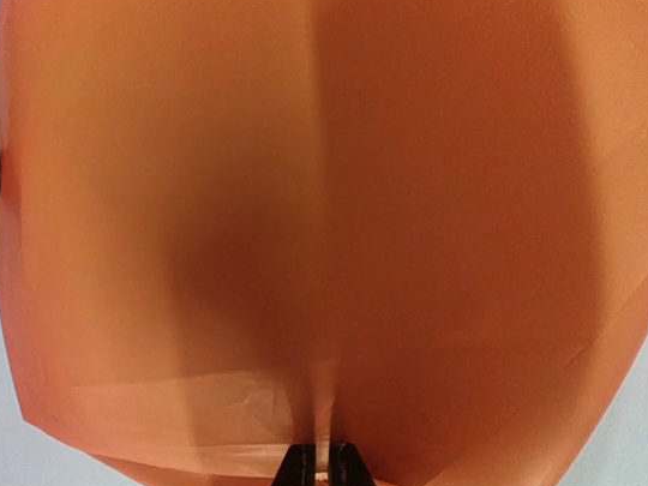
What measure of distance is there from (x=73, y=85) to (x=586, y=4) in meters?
0.132

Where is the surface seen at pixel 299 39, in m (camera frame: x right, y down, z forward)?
(-0.005, -0.043, 0.081)

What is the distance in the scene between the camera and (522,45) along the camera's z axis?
6.9 cm

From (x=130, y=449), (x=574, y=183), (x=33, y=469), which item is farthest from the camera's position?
(x=33, y=469)

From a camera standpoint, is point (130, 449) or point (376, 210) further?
point (130, 449)

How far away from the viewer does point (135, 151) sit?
97 mm

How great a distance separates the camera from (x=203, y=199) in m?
0.093

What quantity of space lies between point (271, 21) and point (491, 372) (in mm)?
88

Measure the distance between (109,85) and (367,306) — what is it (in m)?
0.088

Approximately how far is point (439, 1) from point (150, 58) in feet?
0.236

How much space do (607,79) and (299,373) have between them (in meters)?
0.091

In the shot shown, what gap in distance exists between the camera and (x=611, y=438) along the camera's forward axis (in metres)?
0.075

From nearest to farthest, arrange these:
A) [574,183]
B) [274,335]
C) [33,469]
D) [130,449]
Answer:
[574,183], [274,335], [130,449], [33,469]

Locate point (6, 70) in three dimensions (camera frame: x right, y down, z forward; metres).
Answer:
(-0.109, -0.061, 0.105)

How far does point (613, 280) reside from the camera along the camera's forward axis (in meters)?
0.069

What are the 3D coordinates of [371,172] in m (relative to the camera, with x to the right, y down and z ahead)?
(0.009, -0.014, 0.079)

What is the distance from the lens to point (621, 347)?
0.071 metres

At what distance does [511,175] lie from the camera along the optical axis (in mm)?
71

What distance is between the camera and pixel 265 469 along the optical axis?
3.79 inches

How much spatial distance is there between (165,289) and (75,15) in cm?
8.9

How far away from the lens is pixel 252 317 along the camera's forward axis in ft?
0.298

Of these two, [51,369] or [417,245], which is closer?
[417,245]
